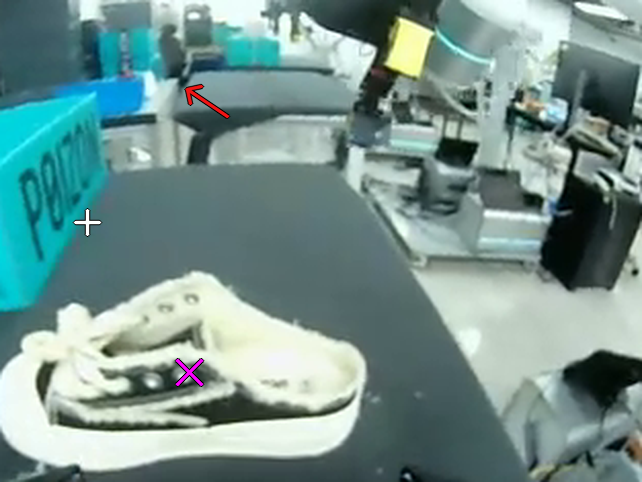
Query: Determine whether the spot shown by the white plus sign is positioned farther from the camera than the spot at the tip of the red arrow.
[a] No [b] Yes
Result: a
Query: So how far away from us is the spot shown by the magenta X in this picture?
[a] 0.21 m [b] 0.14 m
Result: a
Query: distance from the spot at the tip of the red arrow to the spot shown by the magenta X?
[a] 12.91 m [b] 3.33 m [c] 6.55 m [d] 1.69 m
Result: d
